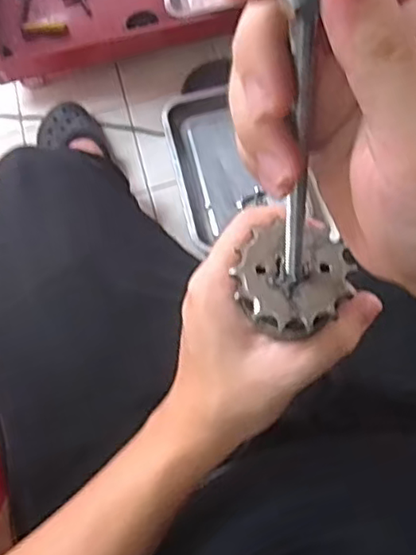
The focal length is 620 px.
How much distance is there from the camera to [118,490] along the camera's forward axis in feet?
1.061

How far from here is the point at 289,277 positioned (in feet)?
0.933

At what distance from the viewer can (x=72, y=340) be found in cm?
45.4

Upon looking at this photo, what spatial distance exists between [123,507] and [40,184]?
329 millimetres

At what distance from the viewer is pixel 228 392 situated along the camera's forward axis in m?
0.307

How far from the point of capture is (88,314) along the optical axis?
45.7cm

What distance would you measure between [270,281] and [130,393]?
0.192 m

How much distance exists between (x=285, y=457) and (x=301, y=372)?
0.107 metres

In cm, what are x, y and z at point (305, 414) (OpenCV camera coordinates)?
(6.3, 8.4, 40.8)

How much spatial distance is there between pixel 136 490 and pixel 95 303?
6.61 inches

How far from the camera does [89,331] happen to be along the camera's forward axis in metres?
0.453

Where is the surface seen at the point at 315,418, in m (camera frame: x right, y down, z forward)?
(0.068, 0.084, 0.399)

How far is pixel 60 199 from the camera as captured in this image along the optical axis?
0.545 metres

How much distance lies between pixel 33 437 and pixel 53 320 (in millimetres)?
76

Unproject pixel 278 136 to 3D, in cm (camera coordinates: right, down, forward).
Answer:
(2.1, -4.1, 17.4)

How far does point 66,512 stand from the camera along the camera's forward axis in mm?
332

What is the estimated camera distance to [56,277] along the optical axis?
47.5 centimetres
